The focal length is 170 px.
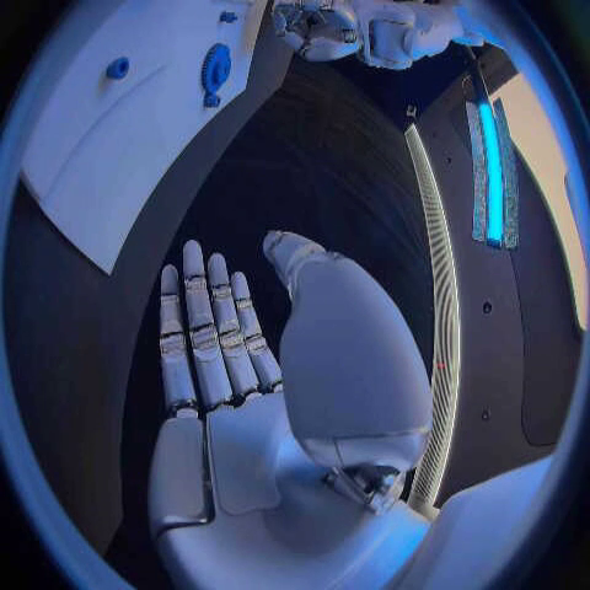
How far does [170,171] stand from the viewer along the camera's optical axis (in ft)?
0.57

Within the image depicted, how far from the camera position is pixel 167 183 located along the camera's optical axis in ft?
0.59

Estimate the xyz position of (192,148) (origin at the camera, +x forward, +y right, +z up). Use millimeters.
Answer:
(199, -158, 189)

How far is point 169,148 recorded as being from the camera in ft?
0.48

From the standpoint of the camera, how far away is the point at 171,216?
0.23m

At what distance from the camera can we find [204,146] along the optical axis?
0.772 feet

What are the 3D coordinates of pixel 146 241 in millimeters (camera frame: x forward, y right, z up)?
(183, -208, 62)

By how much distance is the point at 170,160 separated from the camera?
16.1 cm

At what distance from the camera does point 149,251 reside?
19.7 cm

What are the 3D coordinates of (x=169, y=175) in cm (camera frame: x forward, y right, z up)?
(17.4, -17.2, 13.6)

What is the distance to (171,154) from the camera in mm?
158

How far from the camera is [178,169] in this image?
0.19 m
